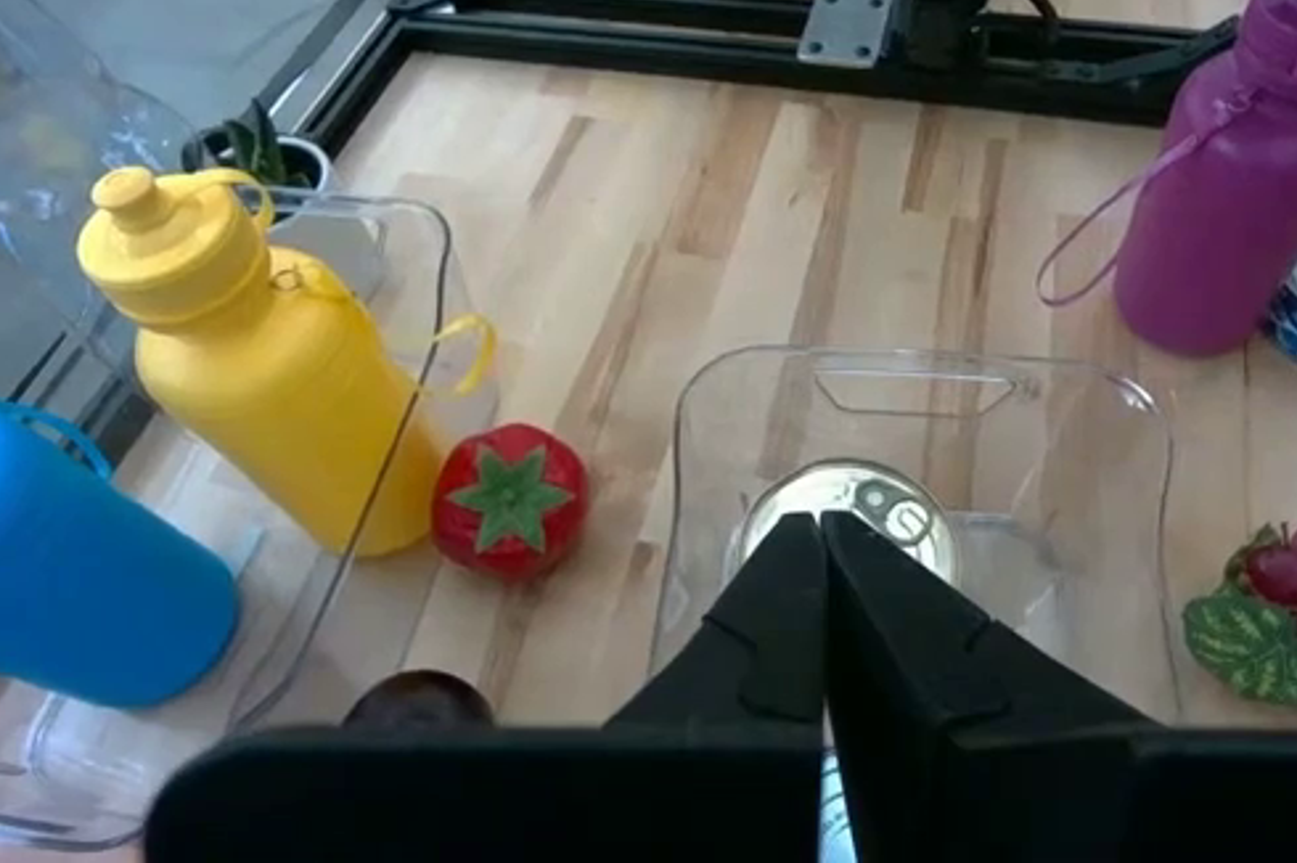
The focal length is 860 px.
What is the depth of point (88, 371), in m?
0.439
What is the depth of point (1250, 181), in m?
0.328
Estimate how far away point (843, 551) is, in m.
0.092
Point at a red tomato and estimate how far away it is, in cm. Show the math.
Pixel: (509, 506)
Edges: (439, 475), (582, 525)
Span in the image = √((582 - 439)² + (525 - 475)²) = 151 px
Physical span ≈ 6.1 cm
Depth = focal length × physical span / span in the image = 860 × 6.1 / 151 = 34.7 cm
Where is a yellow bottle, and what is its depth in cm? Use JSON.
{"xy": [268, 371], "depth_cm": 28.4}
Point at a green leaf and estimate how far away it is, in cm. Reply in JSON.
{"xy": [1279, 668], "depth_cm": 30.7}
